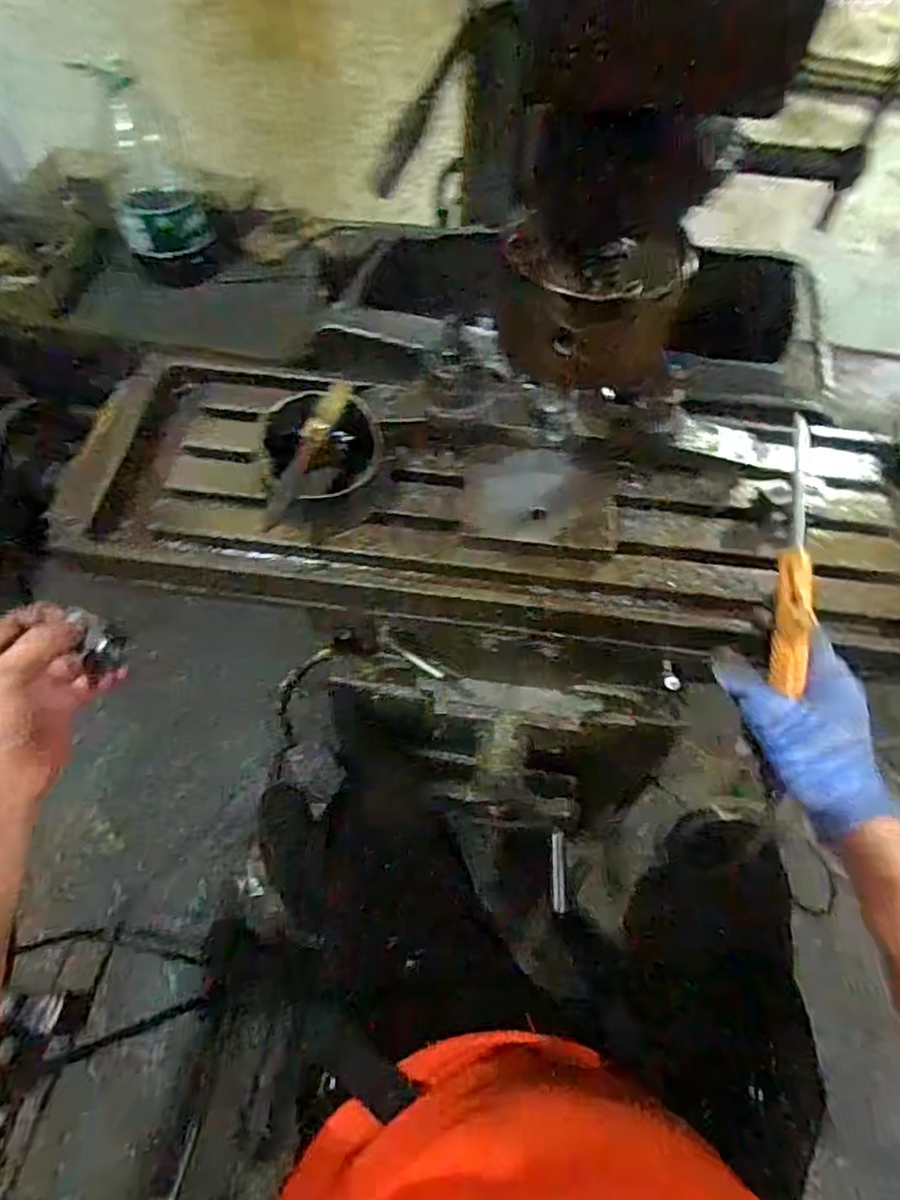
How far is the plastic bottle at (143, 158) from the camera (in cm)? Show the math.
Edges: (106, 57), (185, 286)
Real span parallel to the image plane ≈ 48.8 cm
Apparent span = √((185 - 106)² + (286 - 57)²) = 242 px
Focal length ≈ 630 px
Depth = focal length · real span / apparent span = 630 · 48.8 / 242 = 127.0 cm
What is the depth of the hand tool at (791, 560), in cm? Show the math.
Edges: (806, 420), (782, 695)
Real span parallel to the image plane ≈ 16.4 cm
Apparent span = √((806 - 782)² + (695 - 420)²) = 276 px
Depth = focal length · real span / apparent span = 630 · 16.4 / 276 = 37.4 cm
